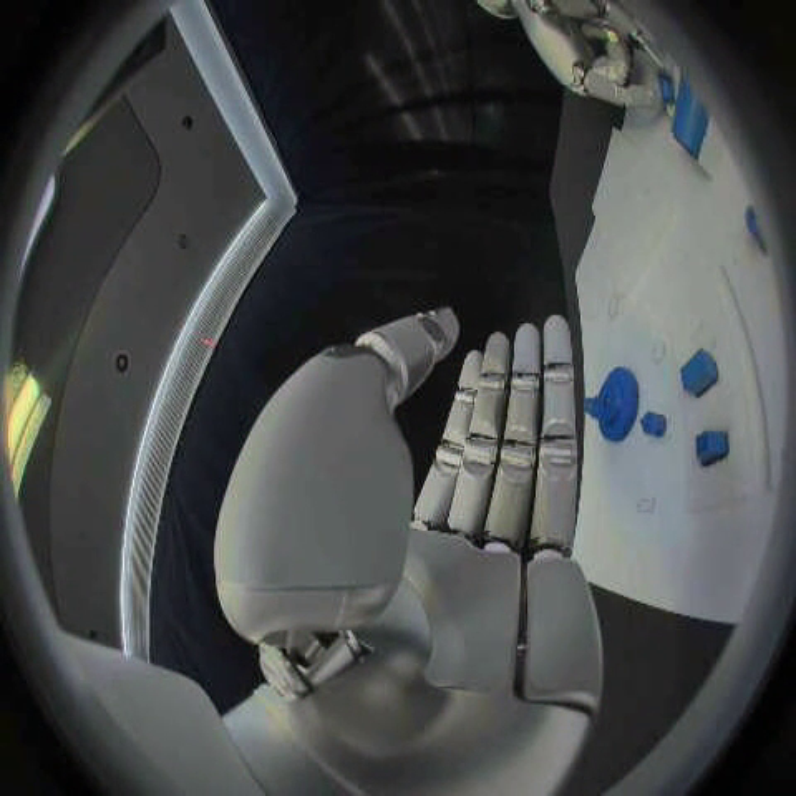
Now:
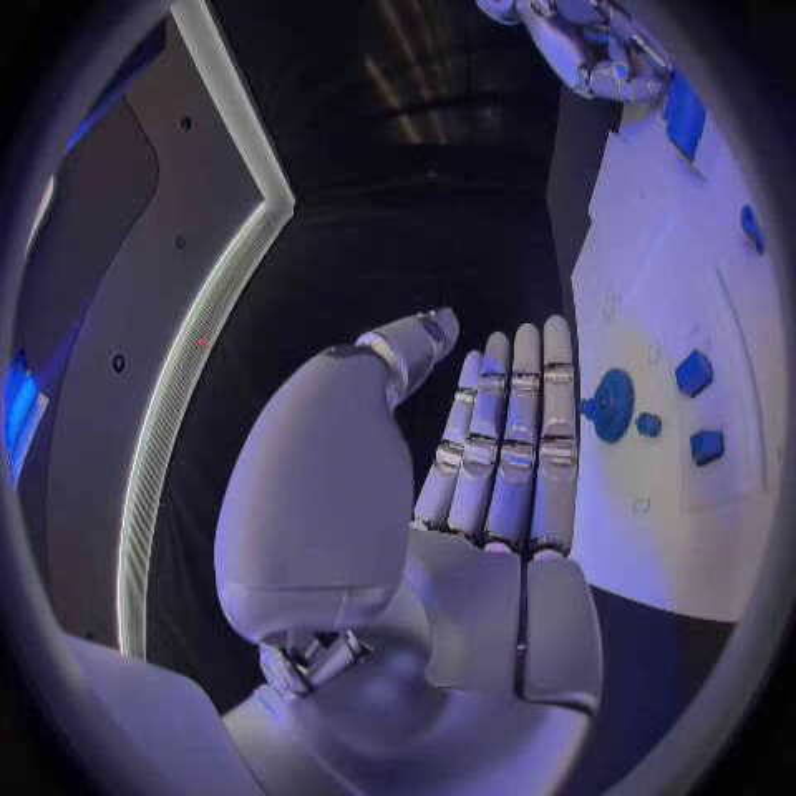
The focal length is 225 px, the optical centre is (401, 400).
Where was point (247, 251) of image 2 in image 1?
[249, 251]
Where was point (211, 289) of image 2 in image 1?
[212, 289]
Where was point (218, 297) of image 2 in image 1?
[219, 297]
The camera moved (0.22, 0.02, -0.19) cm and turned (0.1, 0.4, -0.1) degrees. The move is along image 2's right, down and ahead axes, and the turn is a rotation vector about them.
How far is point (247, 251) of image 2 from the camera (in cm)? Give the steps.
In image 1: (249, 251)
Lens distortion: too large to triangulate
Estimated depth ≈ 137.2 cm
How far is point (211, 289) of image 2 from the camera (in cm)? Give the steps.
In image 1: (212, 289)
Lens distortion: too large to triangulate
Estimated depth ≈ 121.4 cm
